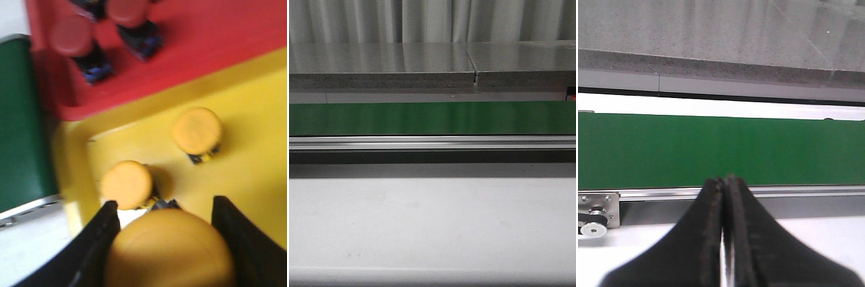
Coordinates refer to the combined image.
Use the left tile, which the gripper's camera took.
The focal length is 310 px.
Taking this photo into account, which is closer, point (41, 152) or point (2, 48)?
point (41, 152)

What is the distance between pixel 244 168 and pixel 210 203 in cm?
4.8

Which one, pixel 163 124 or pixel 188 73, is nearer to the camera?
pixel 188 73

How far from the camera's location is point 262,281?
0.065 meters

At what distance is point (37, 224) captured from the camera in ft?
1.082

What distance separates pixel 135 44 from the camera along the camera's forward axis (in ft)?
1.000

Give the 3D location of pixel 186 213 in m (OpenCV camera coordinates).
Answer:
(0.013, 0.021, 0.094)

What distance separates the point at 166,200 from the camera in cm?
30.6

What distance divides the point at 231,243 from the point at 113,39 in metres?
0.304

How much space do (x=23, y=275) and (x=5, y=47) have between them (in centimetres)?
21.9

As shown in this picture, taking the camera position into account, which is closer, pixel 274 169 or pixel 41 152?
pixel 41 152

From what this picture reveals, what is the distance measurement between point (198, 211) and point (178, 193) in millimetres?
26

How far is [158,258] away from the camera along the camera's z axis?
8.6 centimetres

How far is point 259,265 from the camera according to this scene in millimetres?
70

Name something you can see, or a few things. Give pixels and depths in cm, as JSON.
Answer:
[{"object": "yellow button", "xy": [169, 253], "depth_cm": 8.6}, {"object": "red tray", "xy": [230, 37], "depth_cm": 32.8}]

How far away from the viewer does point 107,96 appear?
0.337 m

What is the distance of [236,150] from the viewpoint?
0.304m

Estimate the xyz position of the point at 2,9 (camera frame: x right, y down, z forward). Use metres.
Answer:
(-0.169, -0.162, 0.390)
